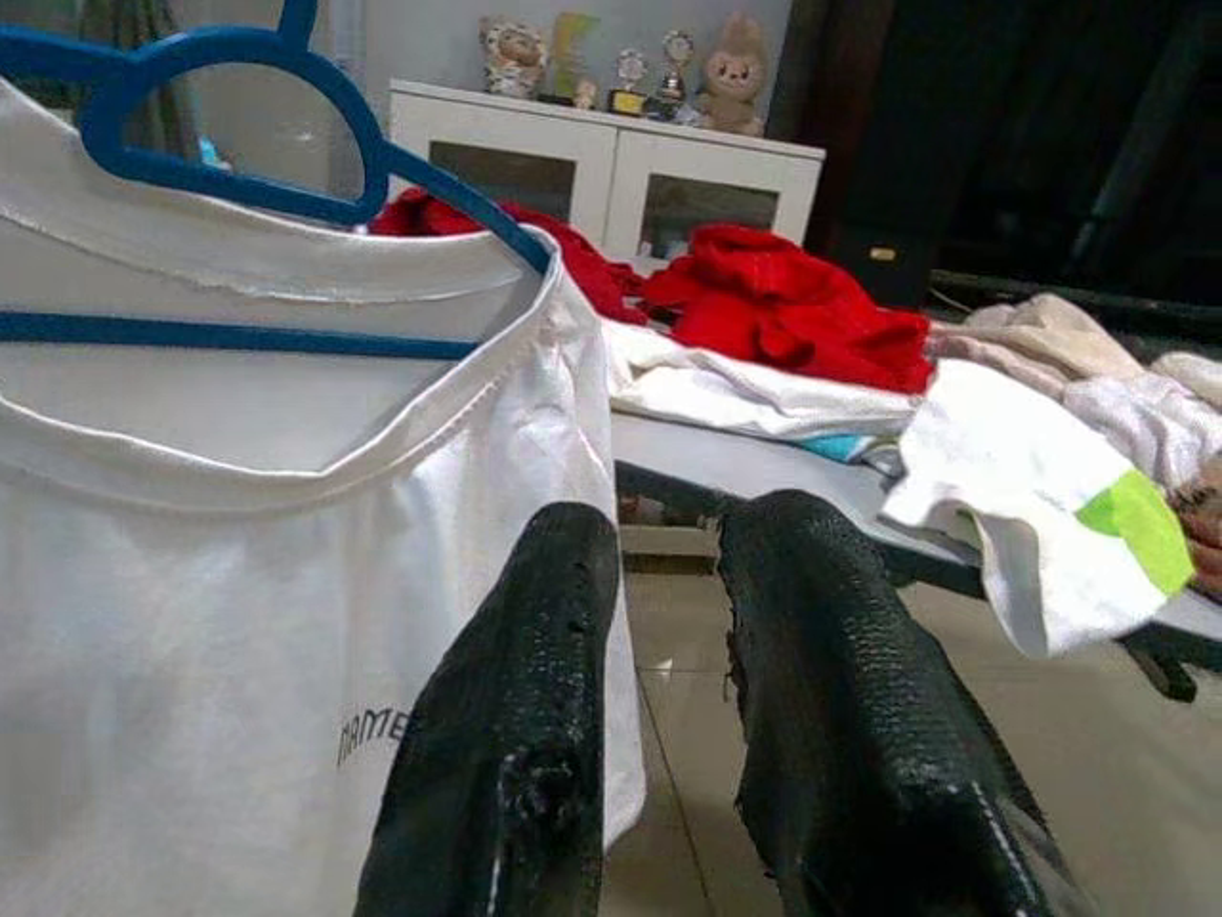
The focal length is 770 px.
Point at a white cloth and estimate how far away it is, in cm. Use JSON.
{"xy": [990, 449], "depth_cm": 39.7}
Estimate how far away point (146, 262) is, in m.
0.209
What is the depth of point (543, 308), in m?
0.300
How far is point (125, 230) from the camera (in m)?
0.202
